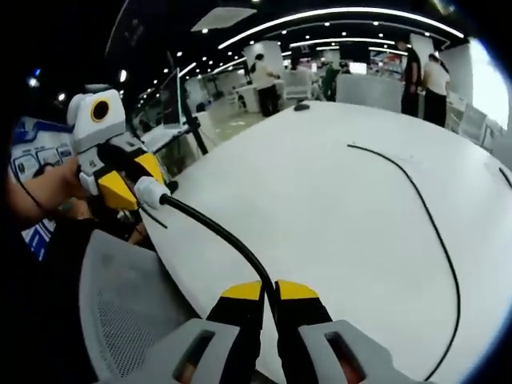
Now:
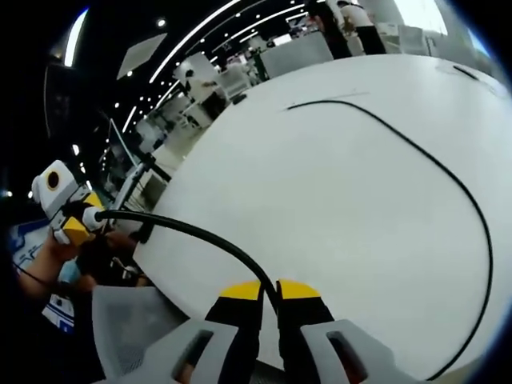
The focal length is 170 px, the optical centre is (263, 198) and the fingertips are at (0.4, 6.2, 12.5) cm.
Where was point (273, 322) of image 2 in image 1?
[271, 321]
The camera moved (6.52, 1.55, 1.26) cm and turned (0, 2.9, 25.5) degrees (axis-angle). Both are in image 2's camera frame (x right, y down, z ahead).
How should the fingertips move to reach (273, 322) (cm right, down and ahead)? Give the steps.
In image 1: (271, 321)
Lens distortion: too large to triangulate
Depth by eye: about 16.0 cm
Right of the camera: about 1.1 cm
Down from the camera: about 14.4 cm
Offset = (right, down, depth) - fingertips = (1.1, 14.4, 16.0) - (0.4, 6.2, 12.5) = (0.7, 8.2, 3.5) cm
Between the fingers? no
